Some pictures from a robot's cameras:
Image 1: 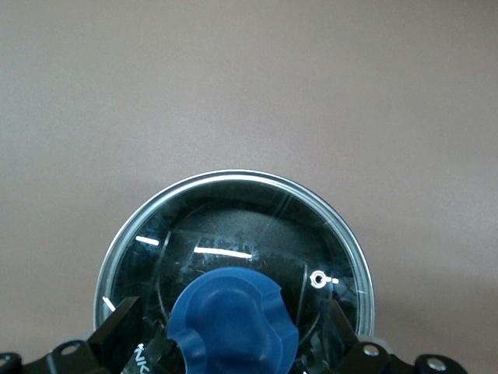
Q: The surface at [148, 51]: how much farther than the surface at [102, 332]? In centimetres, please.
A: 17.5
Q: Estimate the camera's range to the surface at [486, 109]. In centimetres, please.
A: 29.2
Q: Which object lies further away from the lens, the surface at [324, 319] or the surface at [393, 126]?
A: surface at [393, 126]
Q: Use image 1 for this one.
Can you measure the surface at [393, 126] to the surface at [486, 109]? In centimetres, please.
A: 9.5
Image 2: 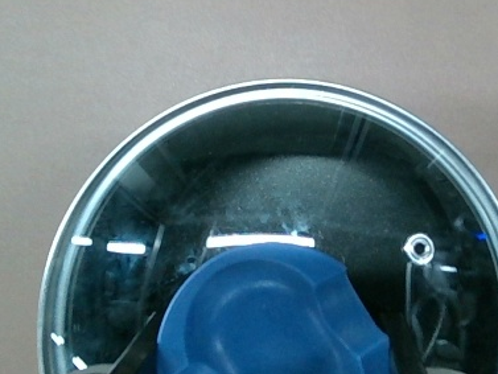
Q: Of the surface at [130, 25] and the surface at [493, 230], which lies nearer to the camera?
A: surface at [493, 230]
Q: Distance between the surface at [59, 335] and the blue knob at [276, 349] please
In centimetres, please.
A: 9.5
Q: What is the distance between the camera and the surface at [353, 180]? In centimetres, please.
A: 19.6
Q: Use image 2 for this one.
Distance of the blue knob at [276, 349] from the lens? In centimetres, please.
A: 13.7
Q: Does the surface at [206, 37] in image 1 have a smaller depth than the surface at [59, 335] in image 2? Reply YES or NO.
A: NO
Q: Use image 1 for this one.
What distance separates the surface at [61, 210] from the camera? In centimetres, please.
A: 27.5
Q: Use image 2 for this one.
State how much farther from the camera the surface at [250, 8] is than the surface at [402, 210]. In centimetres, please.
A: 7.8
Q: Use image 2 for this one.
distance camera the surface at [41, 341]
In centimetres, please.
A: 19.6
